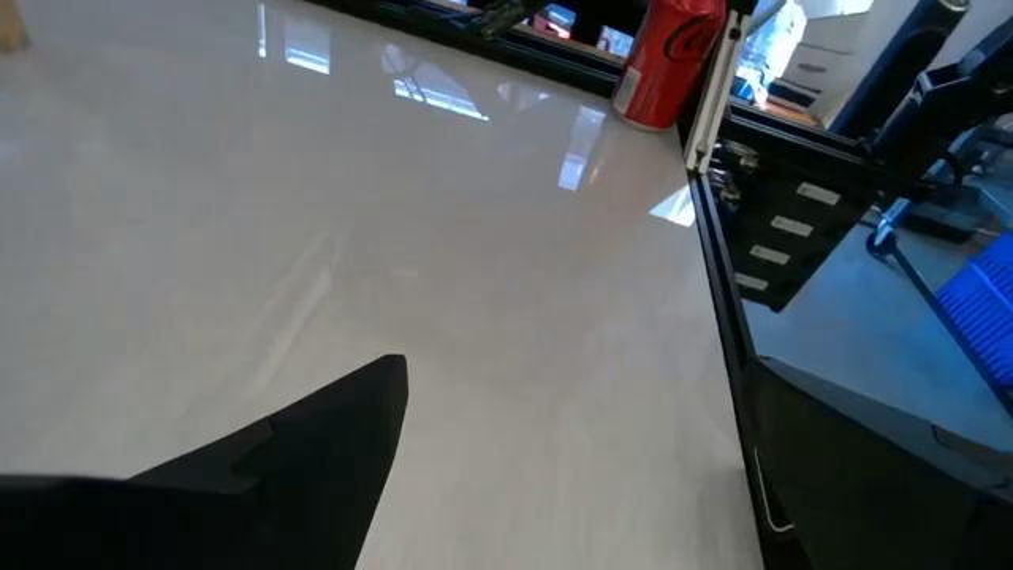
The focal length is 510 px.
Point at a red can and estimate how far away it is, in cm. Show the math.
Position in the image: (681, 29)
Edges: (635, 44), (700, 71)
Size in pixels = √((700 - 635)² + (71 - 44)²) = 70 px
Physical size ≈ 6.5 cm
Distance from the camera = focal length × physical size / size in pixels = 510 × 6.5 / 70 = 47.4 cm
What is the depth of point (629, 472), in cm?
21.3
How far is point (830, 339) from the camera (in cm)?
178.2
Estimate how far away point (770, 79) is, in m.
2.775
